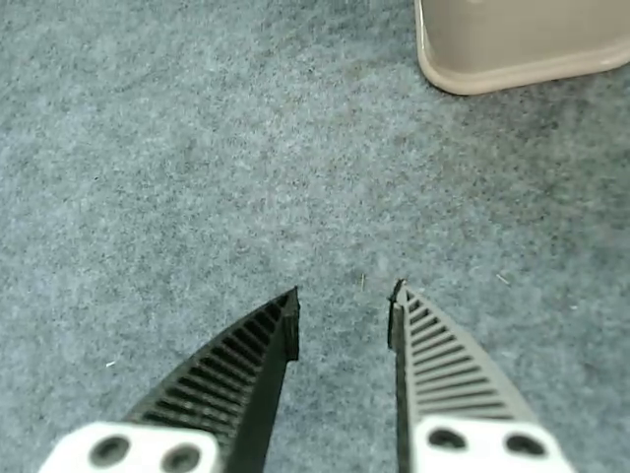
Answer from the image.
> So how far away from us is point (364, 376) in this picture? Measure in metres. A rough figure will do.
0.14 m
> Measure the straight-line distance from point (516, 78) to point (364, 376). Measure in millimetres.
104 mm
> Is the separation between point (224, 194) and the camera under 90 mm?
no
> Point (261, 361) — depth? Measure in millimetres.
101 mm
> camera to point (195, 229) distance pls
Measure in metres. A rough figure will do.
0.17 m
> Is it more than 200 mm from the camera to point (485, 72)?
no
